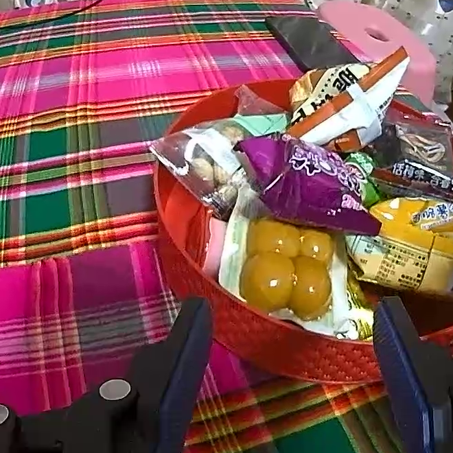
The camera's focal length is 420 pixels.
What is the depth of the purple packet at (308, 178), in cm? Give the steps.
Physical size ≈ 3.9 cm
Edge pixels: (298, 225), (316, 146)
Apparent size = √((316 - 298)² + (225 - 146)²) = 81 px
Depth = focal length × physical size / apparent size = 420 × 3.9 / 81 = 20.2 cm
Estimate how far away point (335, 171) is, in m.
0.200
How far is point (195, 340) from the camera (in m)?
0.100
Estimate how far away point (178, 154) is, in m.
0.224
